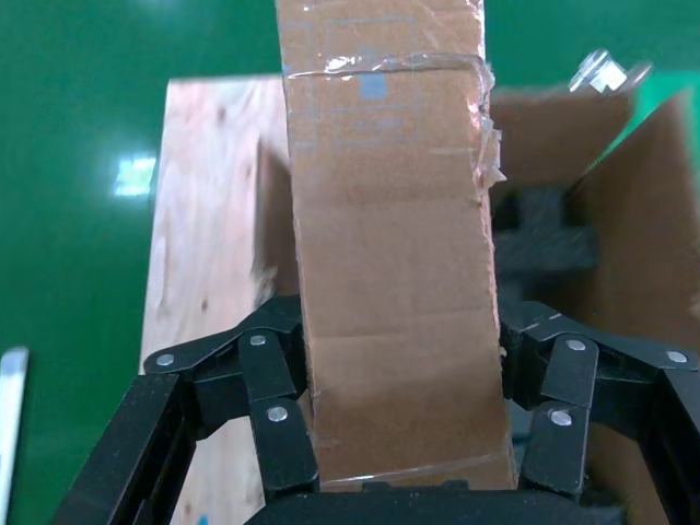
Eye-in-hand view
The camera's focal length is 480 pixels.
How far is pixel (334, 388) from where the picture was taken (centimetres)?
Answer:
12.3 cm
Is pixel (102, 405) located more distant from the camera compared to pixel (440, 284)? (Y/N)
Answer:
Y
I want to know how far the box located at (391, 273) is from pixel (321, 321). I need it in centimetres.
Answer:
2.2 cm
How far into the scene is the box located at (391, 273), counting from the camera (centimetres)?
Answer:
12.3 cm
From where this photo was taken, how far away is pixel (90, 229) (centimetres)?
Answer:
56.4 cm
Say the depth of pixel (328, 272). I need it in centimetres.
Answer:
12.3 cm
What's the distance to pixel (364, 168) from the camera position (centimetres)?
Answer:
12.3 cm
What is the direct line distance between pixel (440, 284) and pixel (334, 388) (centimetres)?
Answer:
3.8 cm
